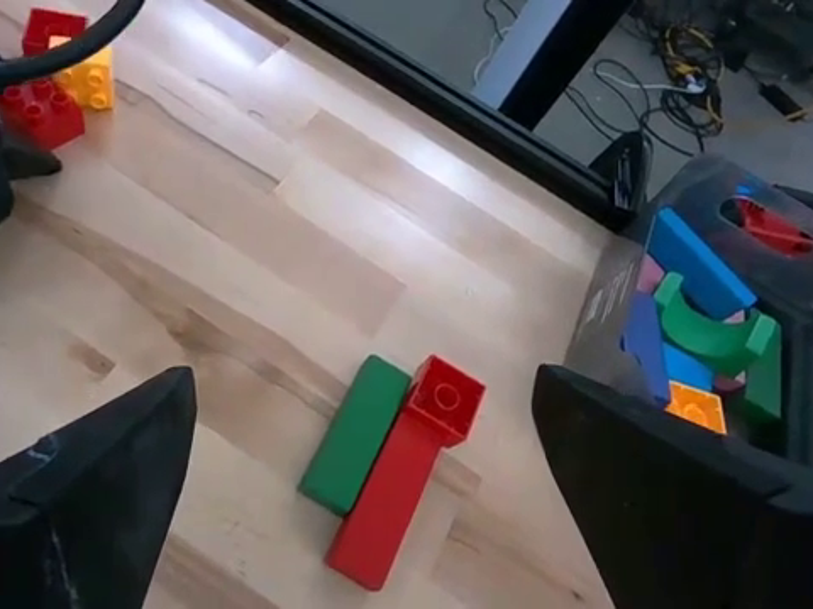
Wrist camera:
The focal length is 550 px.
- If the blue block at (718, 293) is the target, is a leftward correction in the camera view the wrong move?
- Yes.
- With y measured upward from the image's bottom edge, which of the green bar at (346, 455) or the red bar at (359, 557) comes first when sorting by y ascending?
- The red bar.
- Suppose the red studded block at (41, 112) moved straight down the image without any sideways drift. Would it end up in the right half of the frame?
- No.
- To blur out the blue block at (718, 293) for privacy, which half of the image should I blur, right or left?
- Right.
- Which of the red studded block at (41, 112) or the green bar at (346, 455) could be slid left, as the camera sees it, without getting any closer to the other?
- The red studded block.
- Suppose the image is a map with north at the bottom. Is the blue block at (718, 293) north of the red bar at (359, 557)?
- No.
